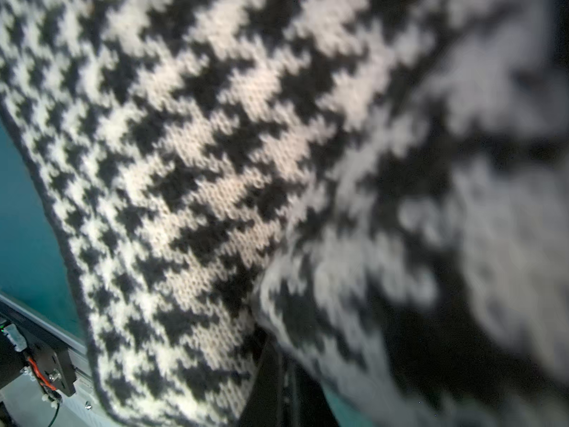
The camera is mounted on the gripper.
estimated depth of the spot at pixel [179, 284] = 11.0 cm
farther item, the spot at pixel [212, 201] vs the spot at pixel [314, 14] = the spot at pixel [212, 201]
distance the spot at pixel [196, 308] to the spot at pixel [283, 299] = 5.0 cm
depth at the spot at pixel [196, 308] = 11.1 cm
